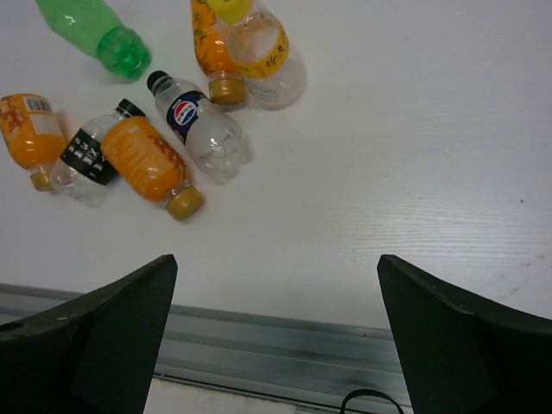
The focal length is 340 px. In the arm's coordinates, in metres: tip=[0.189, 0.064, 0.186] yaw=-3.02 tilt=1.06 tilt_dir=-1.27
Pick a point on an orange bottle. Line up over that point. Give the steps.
Orange bottle: pixel (33, 137)
Going straight down, the gripper lands at: (340, 269)
Gap right in the picture ≈ -0.366 m
Gap up in the picture ≈ 0.165 m
Picture right, in the arm's axes = (cos(yaw), sin(yaw)) = (cos(-3.02), sin(-3.02)) = (-0.993, -0.121)
Picture up, in the arm's axes = (-sin(yaw), cos(yaw)) = (0.121, -0.993)
Move = gap right × picture right + gap up × picture up = -0.366 × (-0.993, -0.121) + 0.165 × (0.121, -0.993) = (0.383, -0.120) m
New position = tip + move = (0.189, 0.064) + (0.383, -0.120) = (0.572, -0.056) m
Distance to move = √(0.383² + (-0.120)²) = 0.401 m
Already lined up (within 0.02 m)? 0.401 ≥ 0.02, so no
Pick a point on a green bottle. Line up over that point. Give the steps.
Green bottle: pixel (87, 23)
Going straight down, the gripper lands at: (340, 269)
Gap right in the picture ≈ -0.250 m
Gap up in the picture ≈ 0.266 m
Picture right, in the arm's axes = (cos(yaw), sin(yaw)) = (cos(-3.02), sin(-3.02)) = (-0.993, -0.121)
Picture up, in the arm's axes = (-sin(yaw), cos(yaw)) = (0.121, -0.993)
Move = gap right × picture right + gap up × picture up = -0.250 × (-0.993, -0.121) + 0.266 × (0.121, -0.993) = (0.280, -0.234) m
New position = tip + move = (0.189, 0.064) + (0.280, -0.234) = (0.469, -0.170) m
Distance to move = √(0.280² + (-0.234)²) = 0.365 m
Already lined up (within 0.02 m)? 0.365 ≥ 0.02, so no
